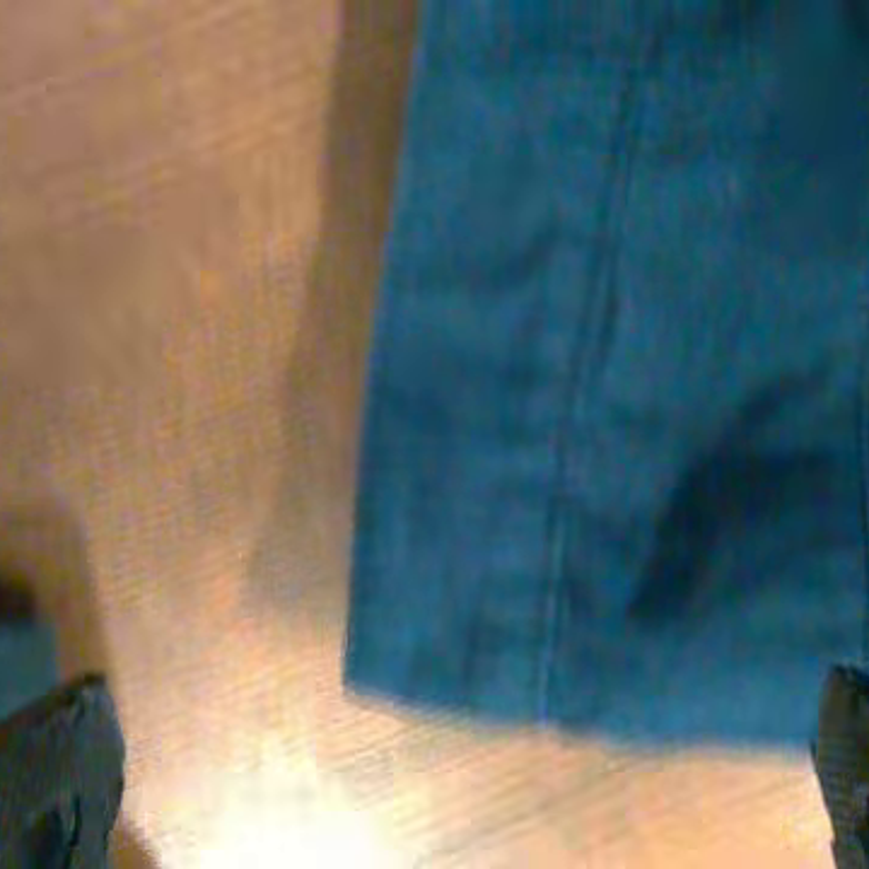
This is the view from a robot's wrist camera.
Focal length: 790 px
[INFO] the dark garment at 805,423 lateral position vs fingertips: 2.6 inches to the right
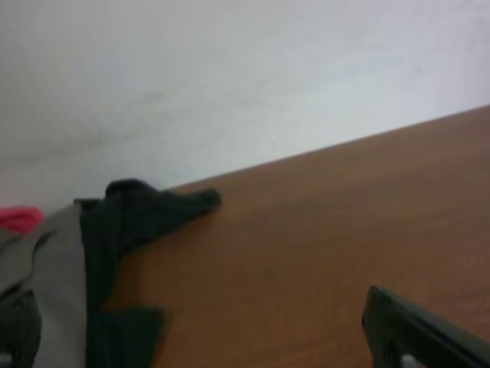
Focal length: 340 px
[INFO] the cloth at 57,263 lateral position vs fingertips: 6.0 inches to the left
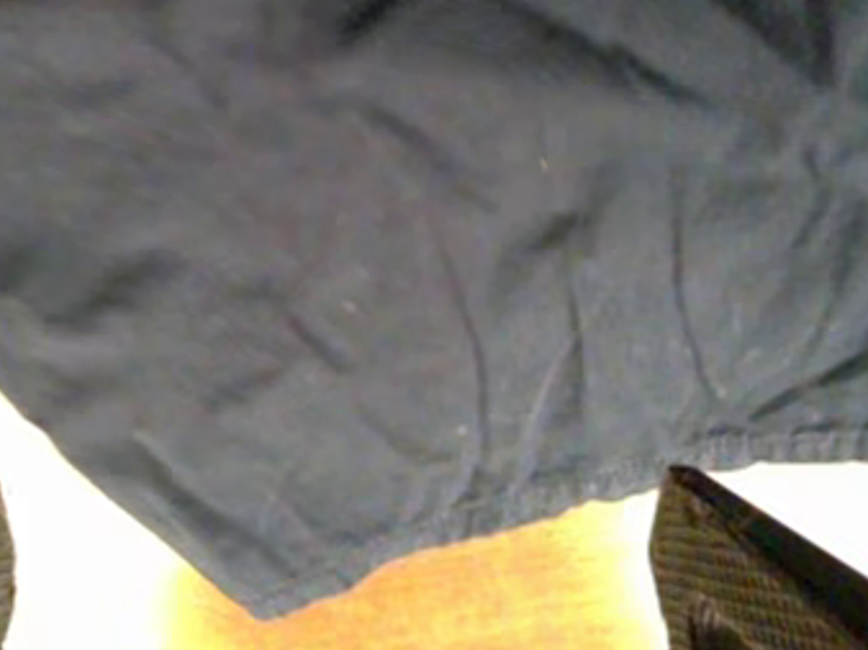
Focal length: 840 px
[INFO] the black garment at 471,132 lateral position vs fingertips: 1.2 inches to the right
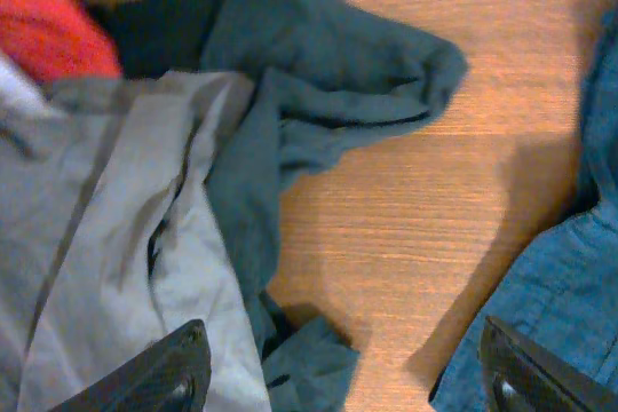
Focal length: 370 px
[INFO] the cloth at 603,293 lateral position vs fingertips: 7.8 inches to the right
